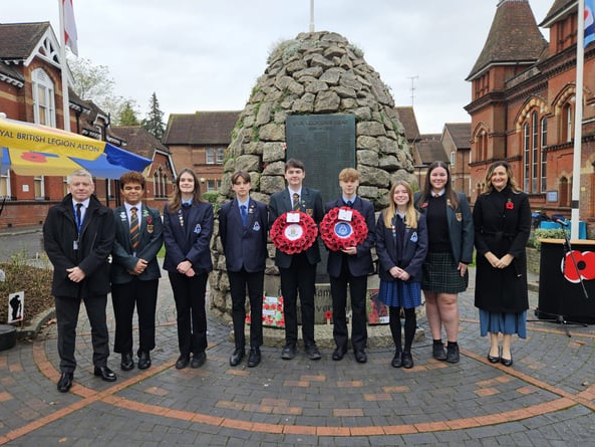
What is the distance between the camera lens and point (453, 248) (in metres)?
4.45

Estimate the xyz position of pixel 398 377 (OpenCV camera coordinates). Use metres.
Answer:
(1.05, 1.59, 4.28)

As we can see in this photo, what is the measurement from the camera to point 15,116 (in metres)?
22.3

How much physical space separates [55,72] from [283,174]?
25.7m

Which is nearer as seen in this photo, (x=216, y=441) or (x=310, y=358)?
(x=216, y=441)

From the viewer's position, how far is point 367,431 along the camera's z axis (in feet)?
10.8

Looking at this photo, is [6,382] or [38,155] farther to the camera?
[38,155]

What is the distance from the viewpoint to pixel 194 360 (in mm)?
4626

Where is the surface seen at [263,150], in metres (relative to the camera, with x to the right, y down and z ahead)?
(-0.50, -1.08, 6.10)

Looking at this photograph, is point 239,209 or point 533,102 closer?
point 239,209

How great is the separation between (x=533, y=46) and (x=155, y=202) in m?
33.5

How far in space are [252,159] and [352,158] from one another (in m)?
1.48

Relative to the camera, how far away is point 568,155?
74.2ft

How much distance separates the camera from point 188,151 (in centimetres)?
4471

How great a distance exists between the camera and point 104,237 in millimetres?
4178

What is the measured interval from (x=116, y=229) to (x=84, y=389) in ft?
5.20

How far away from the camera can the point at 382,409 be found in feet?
12.0

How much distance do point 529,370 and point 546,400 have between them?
69cm

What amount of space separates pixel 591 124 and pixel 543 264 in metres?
16.3

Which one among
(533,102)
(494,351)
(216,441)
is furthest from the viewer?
(533,102)

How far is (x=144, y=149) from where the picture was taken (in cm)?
3560

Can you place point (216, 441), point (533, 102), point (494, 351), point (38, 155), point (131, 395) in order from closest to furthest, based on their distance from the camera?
point (216, 441) < point (131, 395) < point (494, 351) < point (38, 155) < point (533, 102)

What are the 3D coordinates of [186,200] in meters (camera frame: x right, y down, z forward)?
(-1.23, -0.26, 4.60)
